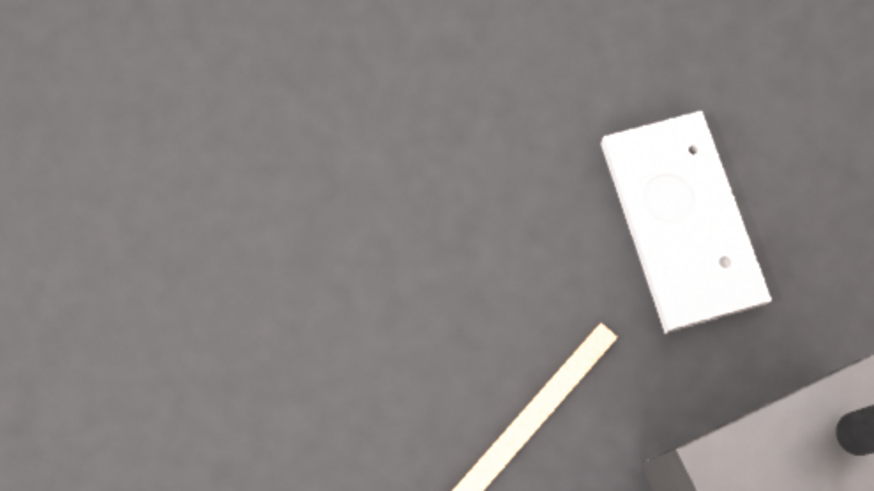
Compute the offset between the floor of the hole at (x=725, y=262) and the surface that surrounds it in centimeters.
0.4
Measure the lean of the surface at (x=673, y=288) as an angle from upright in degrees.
90
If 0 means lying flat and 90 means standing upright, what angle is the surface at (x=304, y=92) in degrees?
0
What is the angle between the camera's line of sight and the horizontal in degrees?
75
